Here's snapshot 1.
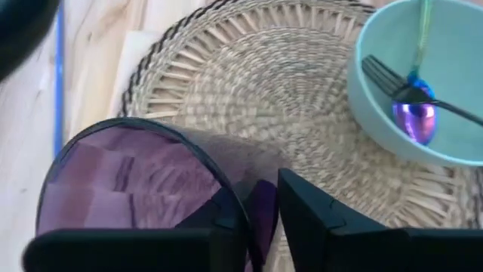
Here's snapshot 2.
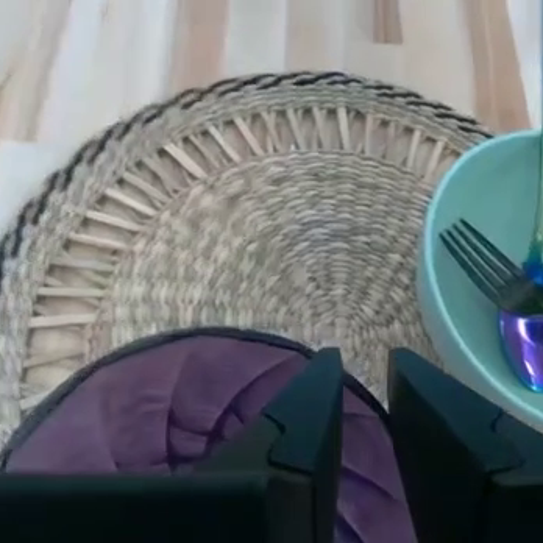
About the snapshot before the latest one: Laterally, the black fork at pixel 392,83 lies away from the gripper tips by 13.3 centimeters to the right.
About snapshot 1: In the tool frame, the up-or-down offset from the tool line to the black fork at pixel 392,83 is 2.5 centimeters up.
